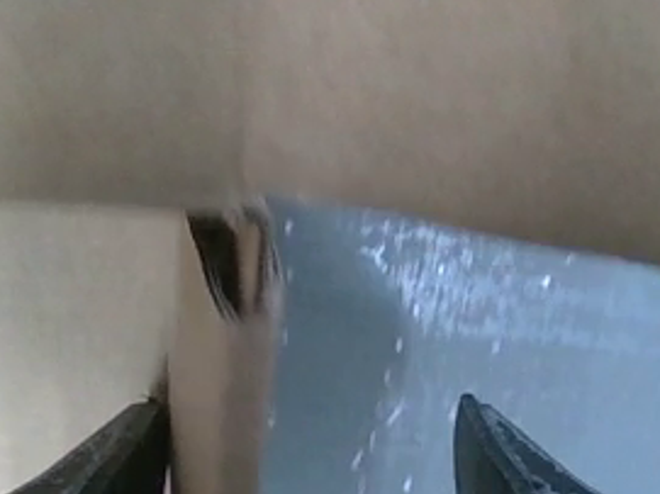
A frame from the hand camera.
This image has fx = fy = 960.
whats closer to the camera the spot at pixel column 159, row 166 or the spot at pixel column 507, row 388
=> the spot at pixel column 159, row 166
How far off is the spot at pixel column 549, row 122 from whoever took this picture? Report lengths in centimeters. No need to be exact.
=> 16 centimeters
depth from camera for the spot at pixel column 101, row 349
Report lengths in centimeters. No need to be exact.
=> 16 centimeters
